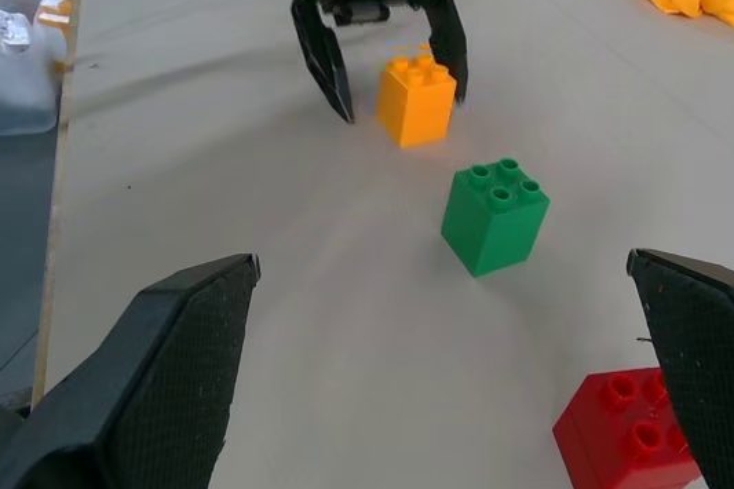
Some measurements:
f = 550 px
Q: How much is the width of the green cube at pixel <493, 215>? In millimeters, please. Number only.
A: 49
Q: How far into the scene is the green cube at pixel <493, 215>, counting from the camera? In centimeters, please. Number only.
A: 22.8
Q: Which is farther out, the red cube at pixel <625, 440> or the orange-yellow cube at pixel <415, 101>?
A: orange-yellow cube
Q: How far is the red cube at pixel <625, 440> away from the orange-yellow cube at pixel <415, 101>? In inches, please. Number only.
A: 8.0
